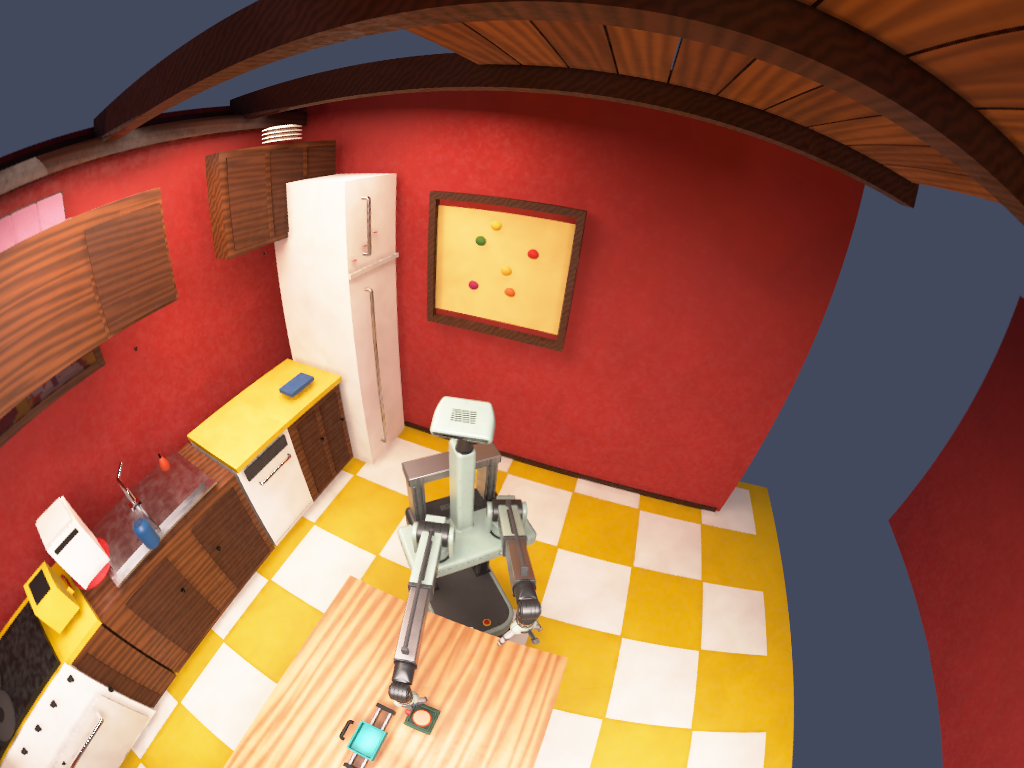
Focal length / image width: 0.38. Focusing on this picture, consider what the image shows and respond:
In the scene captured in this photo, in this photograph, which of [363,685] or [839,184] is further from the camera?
[839,184]

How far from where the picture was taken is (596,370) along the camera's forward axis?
2.83 metres

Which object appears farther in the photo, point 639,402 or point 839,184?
point 639,402

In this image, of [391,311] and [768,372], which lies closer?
[768,372]

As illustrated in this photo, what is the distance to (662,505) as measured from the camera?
10.479 feet

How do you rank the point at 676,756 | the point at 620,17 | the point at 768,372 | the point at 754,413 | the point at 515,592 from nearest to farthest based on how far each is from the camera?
the point at 620,17 → the point at 515,592 → the point at 676,756 → the point at 768,372 → the point at 754,413

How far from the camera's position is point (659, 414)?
284.1cm

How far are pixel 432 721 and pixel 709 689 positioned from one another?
1957 mm

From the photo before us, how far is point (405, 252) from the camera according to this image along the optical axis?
2.80 m

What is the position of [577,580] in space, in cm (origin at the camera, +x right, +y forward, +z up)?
(47.0, 254.1, -141.0)

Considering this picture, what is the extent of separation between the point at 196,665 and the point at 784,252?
4642 millimetres

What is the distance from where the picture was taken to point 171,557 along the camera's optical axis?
4.688ft

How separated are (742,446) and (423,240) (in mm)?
2946

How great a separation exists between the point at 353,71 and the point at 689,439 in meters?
3.41

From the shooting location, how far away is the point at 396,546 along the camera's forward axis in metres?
2.62

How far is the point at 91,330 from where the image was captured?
3.588ft

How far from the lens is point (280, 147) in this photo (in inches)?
75.38

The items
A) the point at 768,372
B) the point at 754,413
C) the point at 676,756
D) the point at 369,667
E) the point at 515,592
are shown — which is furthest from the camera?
the point at 754,413

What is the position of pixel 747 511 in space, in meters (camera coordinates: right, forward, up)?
(2.253, 3.140, -1.220)

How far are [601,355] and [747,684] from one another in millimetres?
2659

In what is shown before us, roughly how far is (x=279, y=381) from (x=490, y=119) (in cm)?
241.4

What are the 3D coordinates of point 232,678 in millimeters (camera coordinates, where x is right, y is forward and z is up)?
(-1751, 1501, -1845)

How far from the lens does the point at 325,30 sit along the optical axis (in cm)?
57.9
